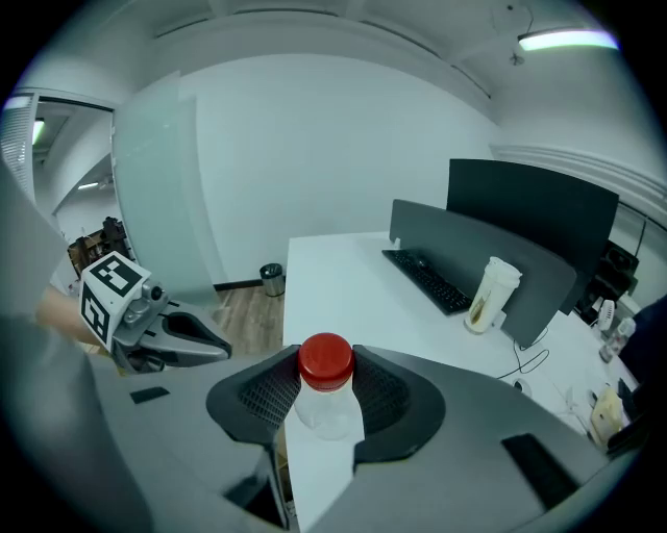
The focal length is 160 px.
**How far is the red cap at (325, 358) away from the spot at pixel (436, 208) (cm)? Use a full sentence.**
As the crow flies, the red cap at (325, 358) to the spot at pixel (436, 208) is 66.2 cm.

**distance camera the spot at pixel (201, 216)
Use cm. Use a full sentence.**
Measured from the camera, the spot at pixel (201, 216) is 133.2 cm away.

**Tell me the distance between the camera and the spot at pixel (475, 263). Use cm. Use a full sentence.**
The camera is separated from the spot at pixel (475, 263) by 39.5 cm.

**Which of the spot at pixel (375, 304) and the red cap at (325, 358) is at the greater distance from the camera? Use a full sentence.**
As for the spot at pixel (375, 304) and the red cap at (325, 358), the farther away is the spot at pixel (375, 304).

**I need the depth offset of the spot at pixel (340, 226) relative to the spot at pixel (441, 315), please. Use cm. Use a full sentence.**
The range offset of the spot at pixel (340, 226) beyond the spot at pixel (441, 315) is 128.5 cm.

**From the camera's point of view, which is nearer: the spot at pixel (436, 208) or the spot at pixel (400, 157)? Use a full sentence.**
Weighing the spot at pixel (436, 208) against the spot at pixel (400, 157) for camera distance, the nearer is the spot at pixel (436, 208).

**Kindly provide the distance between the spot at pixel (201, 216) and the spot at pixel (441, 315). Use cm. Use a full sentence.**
Going straight from the spot at pixel (201, 216) to the spot at pixel (441, 315) covers 200.3 cm.

